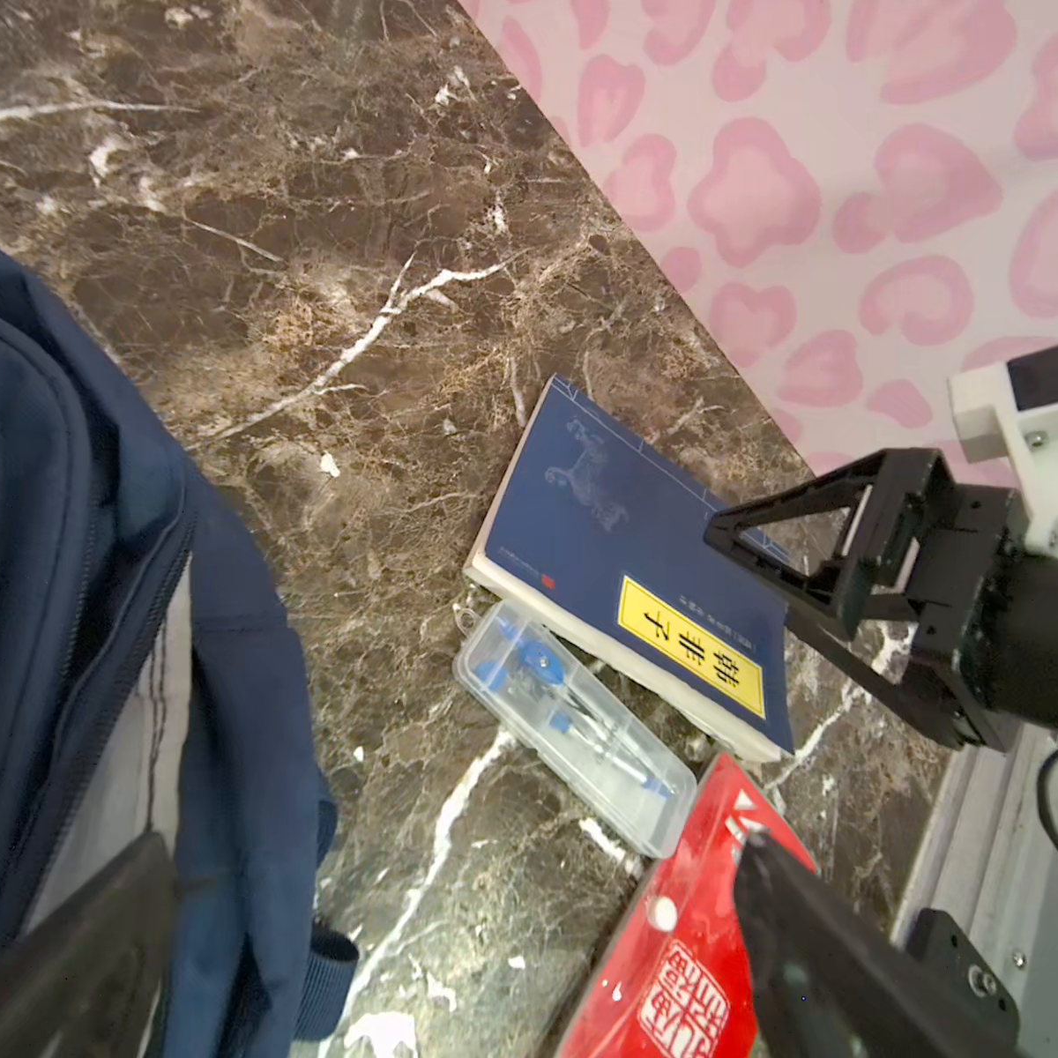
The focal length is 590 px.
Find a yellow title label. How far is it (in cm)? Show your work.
Location: (650, 619)
Opposite edges: (620, 598), (762, 694)
Size in pixels = sqrt((762 - 620)^2 + (694 - 598)^2) = 171 px
Physical size ≈ 9.4 cm
Distance = focal length * physical size / size in pixels = 590 * 9.4 / 171 = 32.4 cm
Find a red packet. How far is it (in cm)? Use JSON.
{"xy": [667, 997], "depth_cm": 25.1}
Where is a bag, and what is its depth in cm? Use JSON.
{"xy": [15, 519], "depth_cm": 16.5}
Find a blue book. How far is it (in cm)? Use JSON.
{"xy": [591, 548], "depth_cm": 30.5}
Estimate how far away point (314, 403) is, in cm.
28.3
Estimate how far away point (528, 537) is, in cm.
28.8
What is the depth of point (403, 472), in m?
0.291
